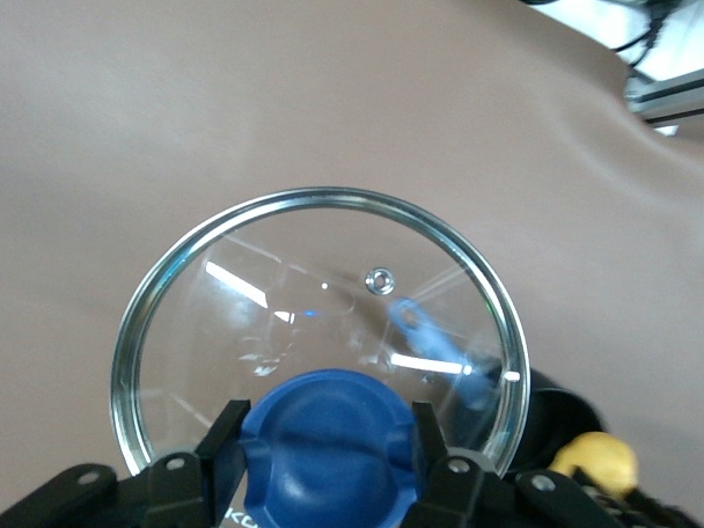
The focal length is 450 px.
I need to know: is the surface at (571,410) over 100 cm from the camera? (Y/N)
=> N
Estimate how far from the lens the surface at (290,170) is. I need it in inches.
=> 19.9 in
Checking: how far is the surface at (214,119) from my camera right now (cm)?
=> 48.8 cm
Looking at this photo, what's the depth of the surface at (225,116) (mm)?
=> 488 mm
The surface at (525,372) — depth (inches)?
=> 7.8 in
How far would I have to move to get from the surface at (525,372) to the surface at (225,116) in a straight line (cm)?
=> 41.7 cm
